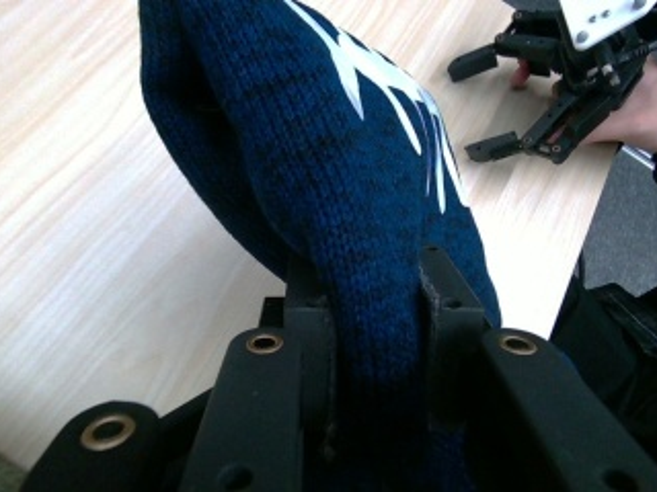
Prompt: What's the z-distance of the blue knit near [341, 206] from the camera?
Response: About 8.3 centimetres

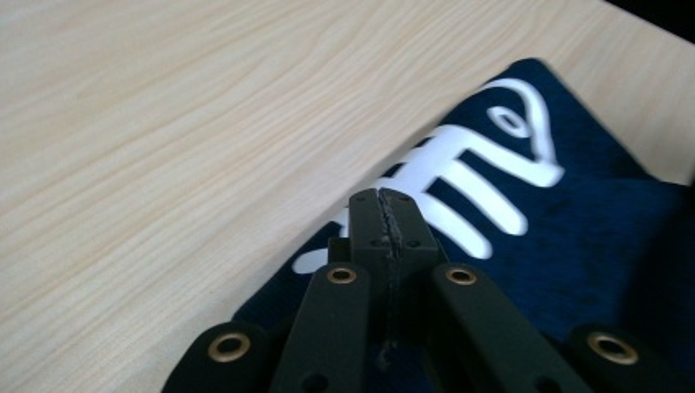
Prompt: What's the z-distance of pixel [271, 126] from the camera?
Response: About 21.9 centimetres

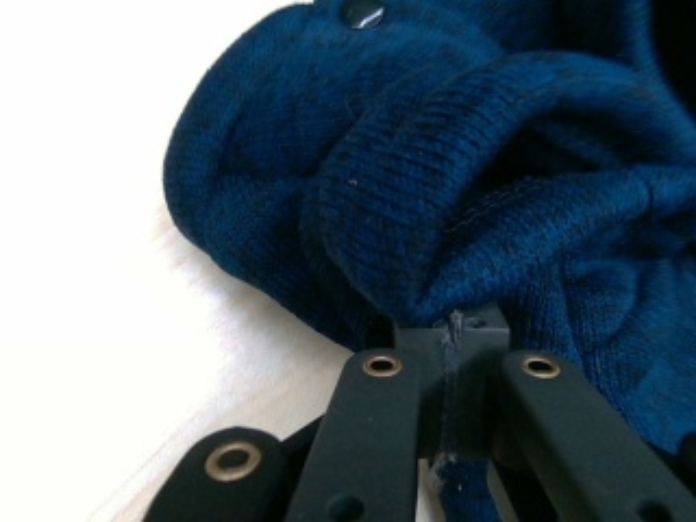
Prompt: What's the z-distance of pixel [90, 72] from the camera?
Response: About 16.1 centimetres

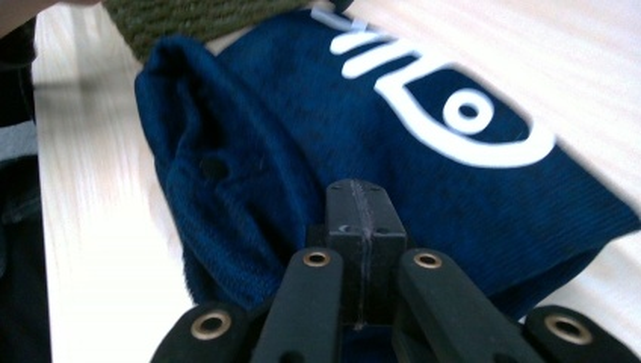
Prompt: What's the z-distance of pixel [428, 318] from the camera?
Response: About 5.6 centimetres

